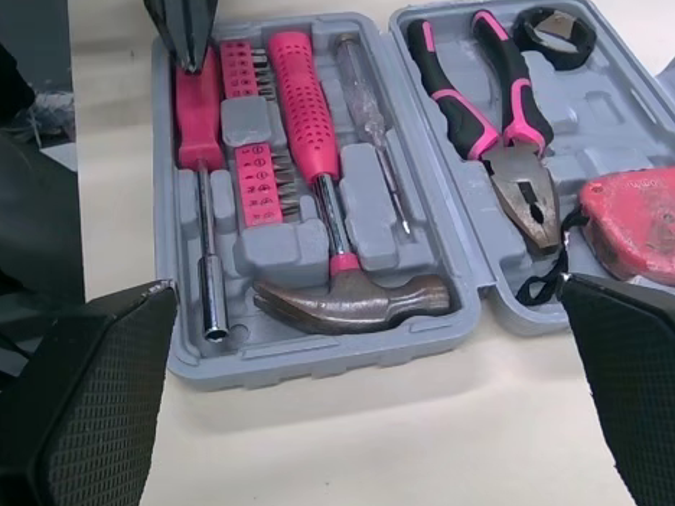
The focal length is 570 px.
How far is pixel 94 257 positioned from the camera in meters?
0.242

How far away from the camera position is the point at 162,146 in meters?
0.257

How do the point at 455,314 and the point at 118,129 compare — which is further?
the point at 118,129

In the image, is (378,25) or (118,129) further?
(378,25)

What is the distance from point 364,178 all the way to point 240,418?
115mm

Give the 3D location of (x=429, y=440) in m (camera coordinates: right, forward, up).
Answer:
(0.032, 0.204, -0.066)

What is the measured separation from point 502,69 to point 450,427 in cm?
18.6

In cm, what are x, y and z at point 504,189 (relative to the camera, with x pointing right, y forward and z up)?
(7.3, 25.3, 2.8)

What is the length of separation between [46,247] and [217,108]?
0.183 metres

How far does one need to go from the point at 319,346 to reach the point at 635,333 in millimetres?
135

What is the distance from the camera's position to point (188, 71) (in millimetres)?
242

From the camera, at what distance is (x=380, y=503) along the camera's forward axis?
0.629 feet

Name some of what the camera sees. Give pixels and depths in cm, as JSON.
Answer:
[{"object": "pink-handled driver", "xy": [196, 127], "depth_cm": 26.0}, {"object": "hammer", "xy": [328, 205], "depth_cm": 24.5}]

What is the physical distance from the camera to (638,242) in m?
0.233

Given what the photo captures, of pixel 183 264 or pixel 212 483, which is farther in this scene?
pixel 183 264

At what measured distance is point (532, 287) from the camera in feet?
0.765

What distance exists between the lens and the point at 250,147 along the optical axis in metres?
0.259

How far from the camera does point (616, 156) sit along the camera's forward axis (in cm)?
26.7
